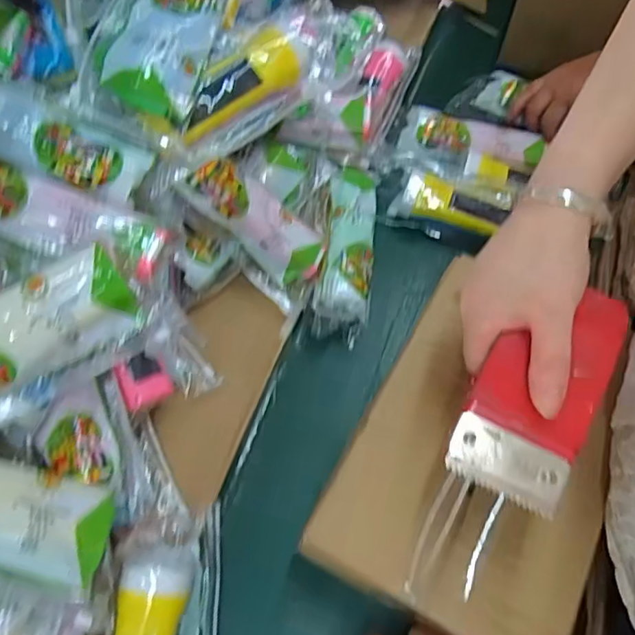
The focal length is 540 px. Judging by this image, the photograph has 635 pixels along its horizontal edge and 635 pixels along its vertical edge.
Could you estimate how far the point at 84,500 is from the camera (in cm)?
36.6

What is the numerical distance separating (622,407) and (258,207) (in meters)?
0.332

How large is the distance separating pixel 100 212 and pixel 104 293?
0.066 metres

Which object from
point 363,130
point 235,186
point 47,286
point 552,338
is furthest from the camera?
point 363,130

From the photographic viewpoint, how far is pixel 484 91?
0.658 metres

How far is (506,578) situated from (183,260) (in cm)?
36.6

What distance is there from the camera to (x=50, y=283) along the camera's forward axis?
0.357 metres

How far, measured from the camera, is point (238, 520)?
1.561ft

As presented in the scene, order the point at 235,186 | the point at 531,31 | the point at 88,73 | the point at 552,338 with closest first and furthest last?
the point at 552,338
the point at 88,73
the point at 235,186
the point at 531,31

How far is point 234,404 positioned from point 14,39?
0.362 metres

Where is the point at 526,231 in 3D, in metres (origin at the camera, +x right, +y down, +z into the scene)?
(0.122, -0.050, 0.316)

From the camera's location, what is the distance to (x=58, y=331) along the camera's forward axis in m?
0.355

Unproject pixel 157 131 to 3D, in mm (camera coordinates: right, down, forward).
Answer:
(-125, -145, 423)

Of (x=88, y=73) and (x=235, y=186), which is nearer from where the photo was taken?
(x=88, y=73)

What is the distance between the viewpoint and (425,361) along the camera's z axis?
0.418m

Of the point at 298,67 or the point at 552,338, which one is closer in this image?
the point at 552,338

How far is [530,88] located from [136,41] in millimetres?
452

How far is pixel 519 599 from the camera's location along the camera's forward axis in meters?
0.350

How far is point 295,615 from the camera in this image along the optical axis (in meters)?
0.453

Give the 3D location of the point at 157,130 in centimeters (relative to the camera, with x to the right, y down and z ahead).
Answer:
(-12.5, -14.6, 42.3)

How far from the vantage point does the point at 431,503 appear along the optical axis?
370 millimetres

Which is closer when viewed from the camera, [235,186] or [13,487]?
[13,487]

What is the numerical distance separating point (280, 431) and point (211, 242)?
19.0 centimetres
